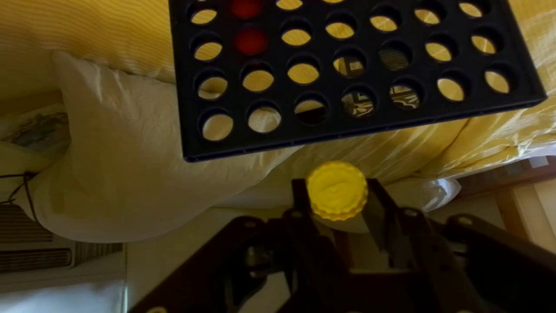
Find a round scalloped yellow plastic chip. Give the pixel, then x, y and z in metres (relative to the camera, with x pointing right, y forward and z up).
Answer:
(337,191), at (0.028, 0.157, -0.016)

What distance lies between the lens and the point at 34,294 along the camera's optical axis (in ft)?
3.323

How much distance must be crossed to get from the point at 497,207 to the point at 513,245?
59.39 inches

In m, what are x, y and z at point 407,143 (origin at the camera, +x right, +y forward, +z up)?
(0.393, 0.985, 0.048)

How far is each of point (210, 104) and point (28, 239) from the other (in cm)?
116.4

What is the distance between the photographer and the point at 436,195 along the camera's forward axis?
1.277 metres

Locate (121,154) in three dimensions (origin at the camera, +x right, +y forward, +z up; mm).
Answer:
(-244, 488, 7)

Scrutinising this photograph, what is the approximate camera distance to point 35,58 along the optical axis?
41.8 cm

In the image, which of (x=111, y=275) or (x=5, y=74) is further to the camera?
(x=111, y=275)

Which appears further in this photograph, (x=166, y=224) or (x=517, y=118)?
(x=517, y=118)

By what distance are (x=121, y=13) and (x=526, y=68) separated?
40.8 centimetres

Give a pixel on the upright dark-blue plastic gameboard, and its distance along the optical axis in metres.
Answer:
(322,48), 0.237 metres

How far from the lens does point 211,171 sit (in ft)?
1.838

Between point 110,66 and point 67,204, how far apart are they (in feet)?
0.802

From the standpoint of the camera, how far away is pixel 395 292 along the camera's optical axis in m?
0.087

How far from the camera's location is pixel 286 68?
9.32 inches

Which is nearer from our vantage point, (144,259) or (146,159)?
(146,159)

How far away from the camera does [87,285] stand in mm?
1130

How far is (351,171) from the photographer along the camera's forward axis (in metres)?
0.156
